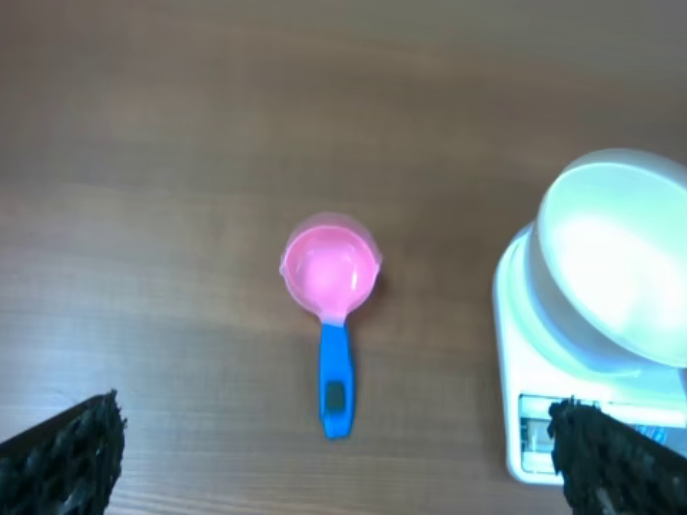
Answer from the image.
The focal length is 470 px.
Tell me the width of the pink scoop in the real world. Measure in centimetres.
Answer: 7.8 centimeters
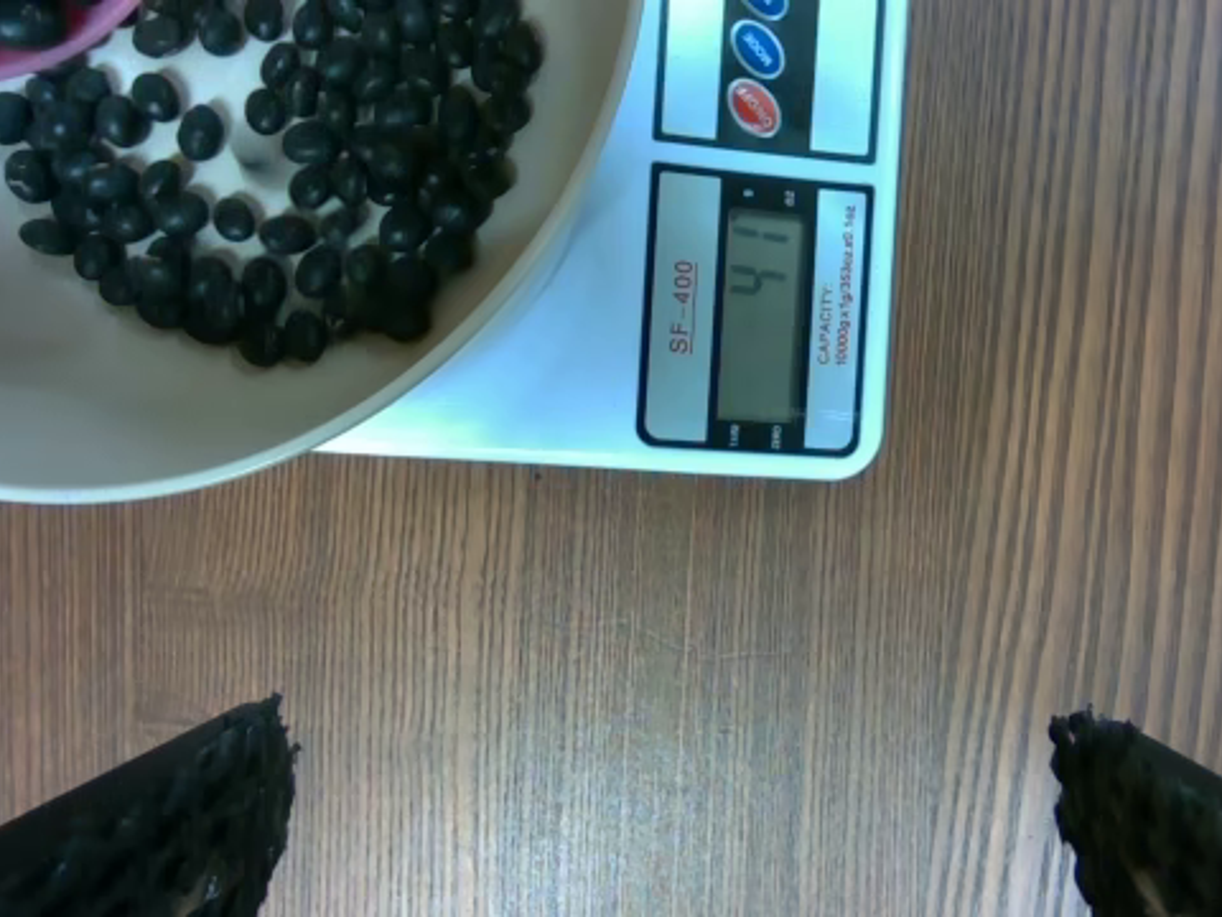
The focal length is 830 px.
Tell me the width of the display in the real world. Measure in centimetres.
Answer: 1.8 centimeters
